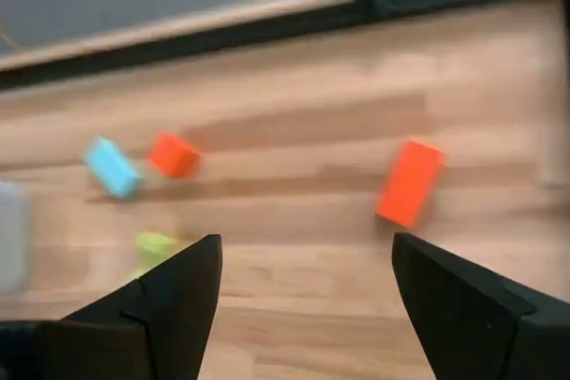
<question>How far does the hand need to go straight ahead to be even with the red-orange block seen at [408, 187]? A rough figure will do.</question>
<answer>Looks like 0.15 m.</answer>
<question>How far sideways must you move the gripper to be aligned with the red-orange block seen at [408, 187]? A rough figure will do.</question>
<answer>Roughly 0.09 m right for the red-orange block seen at [408, 187].</answer>
